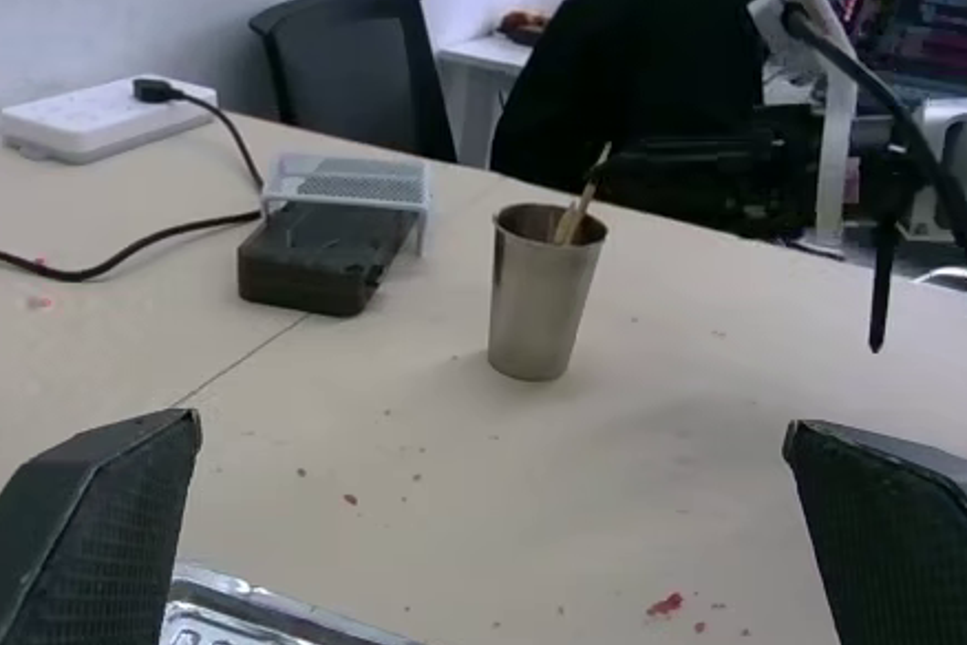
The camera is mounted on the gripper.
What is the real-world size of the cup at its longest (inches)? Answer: 4.0 in
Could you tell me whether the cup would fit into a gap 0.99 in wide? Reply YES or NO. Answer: NO
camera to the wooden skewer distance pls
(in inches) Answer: 18.7 in
